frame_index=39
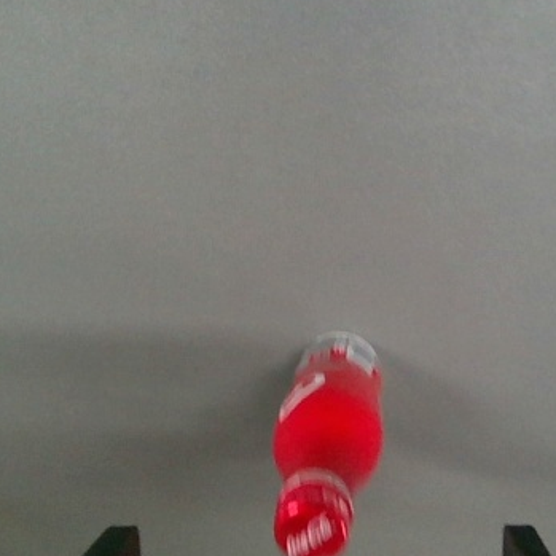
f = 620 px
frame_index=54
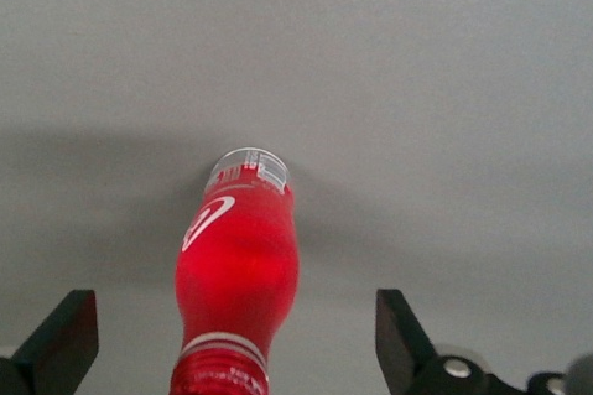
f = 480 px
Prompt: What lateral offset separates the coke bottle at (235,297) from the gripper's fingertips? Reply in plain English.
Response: Lining my fingers up with the coke bottle at (235,297) takes a sideways move of 2mm right.

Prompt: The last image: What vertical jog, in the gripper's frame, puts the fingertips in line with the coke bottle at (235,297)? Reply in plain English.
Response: To line the gripper up with the coke bottle at (235,297) in its own frame, it must move 6mm up.

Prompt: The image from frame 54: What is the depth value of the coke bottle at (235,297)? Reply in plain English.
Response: The distance from the camera to the coke bottle at (235,297) comes out to 144mm.

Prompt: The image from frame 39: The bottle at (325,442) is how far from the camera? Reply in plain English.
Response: The distance between the lens and the bottle at (325,442) is 242mm.

